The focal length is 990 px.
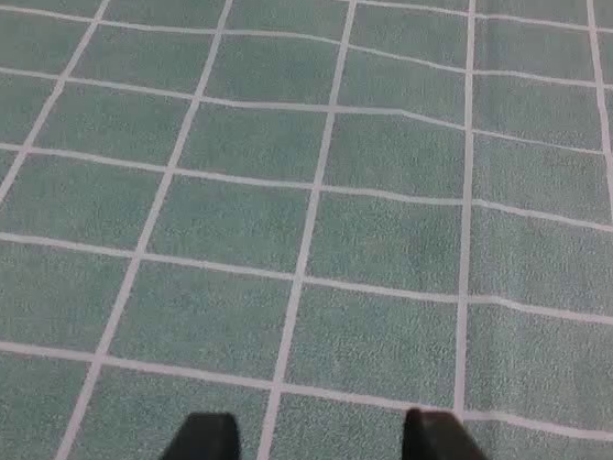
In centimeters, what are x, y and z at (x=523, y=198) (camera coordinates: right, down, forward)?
(6.8, -1.0, 31.2)

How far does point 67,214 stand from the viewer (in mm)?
290

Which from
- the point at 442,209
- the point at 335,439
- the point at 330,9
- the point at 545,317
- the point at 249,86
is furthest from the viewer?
the point at 330,9

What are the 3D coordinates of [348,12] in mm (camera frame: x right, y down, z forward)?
(16, -84, 382)

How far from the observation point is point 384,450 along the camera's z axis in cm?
24.1

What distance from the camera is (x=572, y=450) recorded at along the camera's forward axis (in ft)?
0.806

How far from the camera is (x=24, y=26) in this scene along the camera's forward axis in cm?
35.7

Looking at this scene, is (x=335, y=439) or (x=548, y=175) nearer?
(x=335, y=439)

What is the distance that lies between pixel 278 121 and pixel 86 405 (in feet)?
0.413

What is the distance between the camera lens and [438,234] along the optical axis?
29.7cm

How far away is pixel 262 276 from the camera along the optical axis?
27.8 cm

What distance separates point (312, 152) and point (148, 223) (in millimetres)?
62

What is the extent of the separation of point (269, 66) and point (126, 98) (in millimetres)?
53

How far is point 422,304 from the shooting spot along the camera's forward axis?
10.86 inches

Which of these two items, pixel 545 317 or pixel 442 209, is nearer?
pixel 545 317

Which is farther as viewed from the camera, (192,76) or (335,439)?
(192,76)

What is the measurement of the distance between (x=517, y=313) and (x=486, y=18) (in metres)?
0.153

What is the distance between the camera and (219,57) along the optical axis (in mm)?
353

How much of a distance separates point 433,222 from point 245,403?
0.088 meters

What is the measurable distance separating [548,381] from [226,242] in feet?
0.318

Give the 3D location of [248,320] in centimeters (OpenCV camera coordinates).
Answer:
(-1.6, 2.4, 26.7)

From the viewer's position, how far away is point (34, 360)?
0.251 metres

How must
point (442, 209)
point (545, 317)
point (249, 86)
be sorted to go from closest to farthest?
point (545, 317)
point (442, 209)
point (249, 86)
